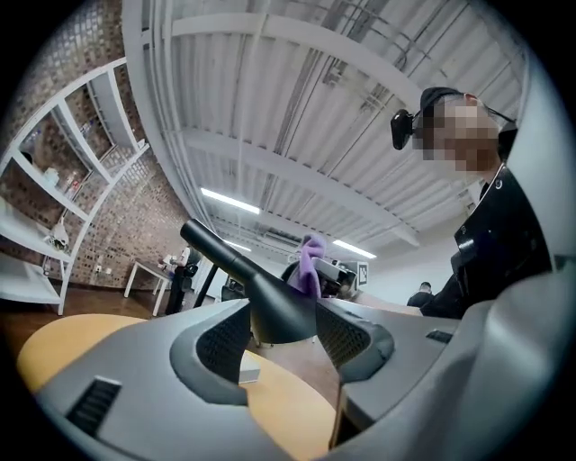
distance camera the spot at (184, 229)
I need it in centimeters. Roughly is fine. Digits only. 21
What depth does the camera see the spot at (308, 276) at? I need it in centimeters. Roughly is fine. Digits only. 23
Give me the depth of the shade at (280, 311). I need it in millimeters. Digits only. 174
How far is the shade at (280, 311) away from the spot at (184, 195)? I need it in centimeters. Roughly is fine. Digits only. 370
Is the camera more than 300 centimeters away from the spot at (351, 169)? No
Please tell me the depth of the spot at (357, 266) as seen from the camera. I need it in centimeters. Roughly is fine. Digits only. 30
